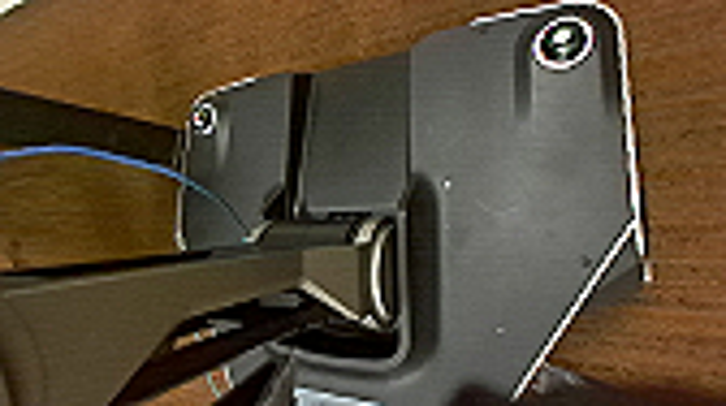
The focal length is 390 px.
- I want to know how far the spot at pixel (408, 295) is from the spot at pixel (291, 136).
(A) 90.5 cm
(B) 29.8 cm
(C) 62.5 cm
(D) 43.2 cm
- (B) 29.8 cm
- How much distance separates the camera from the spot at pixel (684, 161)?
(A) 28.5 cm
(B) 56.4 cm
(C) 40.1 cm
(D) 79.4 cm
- (B) 56.4 cm
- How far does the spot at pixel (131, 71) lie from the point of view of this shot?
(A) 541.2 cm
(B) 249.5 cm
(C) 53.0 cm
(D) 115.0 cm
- (D) 115.0 cm
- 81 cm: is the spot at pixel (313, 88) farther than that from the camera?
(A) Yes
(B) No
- (B) No
